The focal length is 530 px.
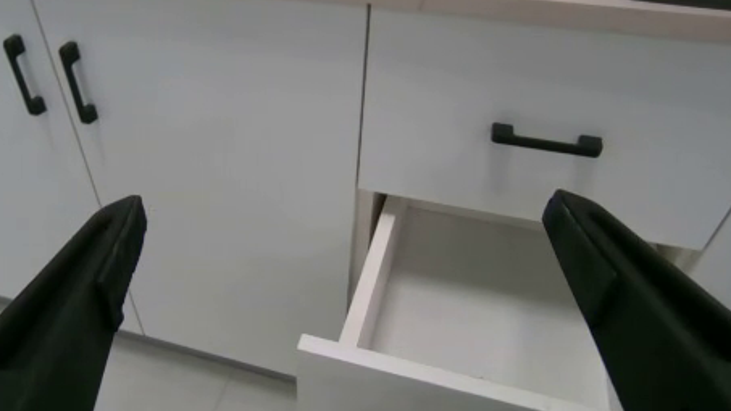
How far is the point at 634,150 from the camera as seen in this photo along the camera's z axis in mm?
539

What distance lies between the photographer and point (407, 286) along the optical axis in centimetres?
74.3

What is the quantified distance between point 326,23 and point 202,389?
0.732 m

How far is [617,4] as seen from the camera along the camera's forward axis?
46.4 centimetres

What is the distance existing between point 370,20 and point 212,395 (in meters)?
0.748

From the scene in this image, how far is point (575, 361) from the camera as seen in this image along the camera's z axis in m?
0.667

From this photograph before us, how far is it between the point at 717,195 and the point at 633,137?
0.105 meters

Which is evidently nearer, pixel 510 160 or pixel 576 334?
pixel 510 160

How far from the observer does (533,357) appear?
670mm

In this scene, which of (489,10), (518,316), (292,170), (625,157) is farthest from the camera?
(518,316)

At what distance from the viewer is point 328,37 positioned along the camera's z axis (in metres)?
0.532

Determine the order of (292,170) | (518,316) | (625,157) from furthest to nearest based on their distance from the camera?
(518,316)
(292,170)
(625,157)

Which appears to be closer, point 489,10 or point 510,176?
point 489,10

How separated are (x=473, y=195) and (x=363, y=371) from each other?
0.838ft

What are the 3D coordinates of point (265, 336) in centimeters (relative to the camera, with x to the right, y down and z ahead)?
(-16.4, 21.6, 83.3)

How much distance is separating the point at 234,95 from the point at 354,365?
0.333 meters

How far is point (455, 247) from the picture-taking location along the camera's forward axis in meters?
0.803

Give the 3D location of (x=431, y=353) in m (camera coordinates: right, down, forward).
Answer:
(0.083, 0.190, 0.663)

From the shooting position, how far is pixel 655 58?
48.8 cm

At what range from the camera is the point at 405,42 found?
521 millimetres

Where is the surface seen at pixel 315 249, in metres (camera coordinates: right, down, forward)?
(-0.068, 0.061, 0.699)

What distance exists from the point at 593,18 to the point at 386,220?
0.962 feet
